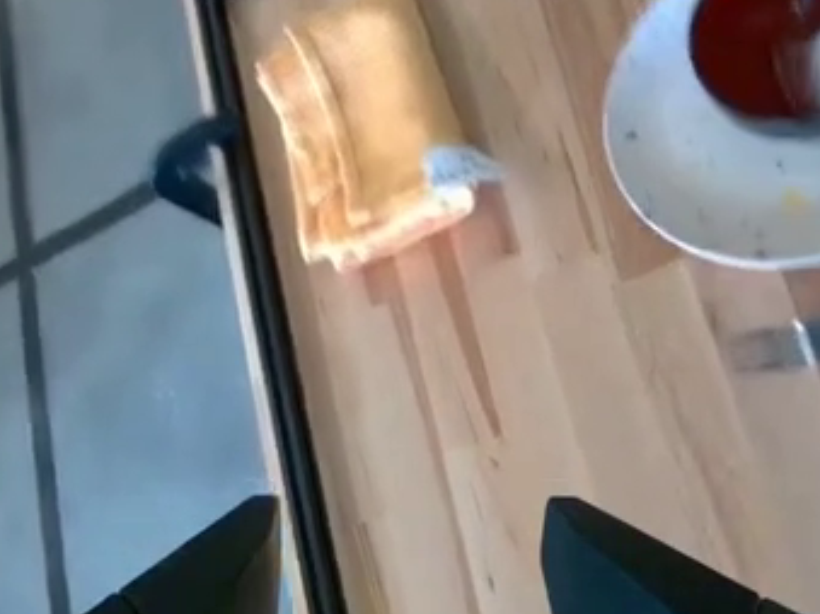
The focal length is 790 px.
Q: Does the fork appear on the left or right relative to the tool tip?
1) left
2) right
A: 2) right
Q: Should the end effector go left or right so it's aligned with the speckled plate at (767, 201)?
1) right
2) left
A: 1) right
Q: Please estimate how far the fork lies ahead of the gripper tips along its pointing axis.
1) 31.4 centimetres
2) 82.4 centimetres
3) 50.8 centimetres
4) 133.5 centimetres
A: 1) 31.4 centimetres
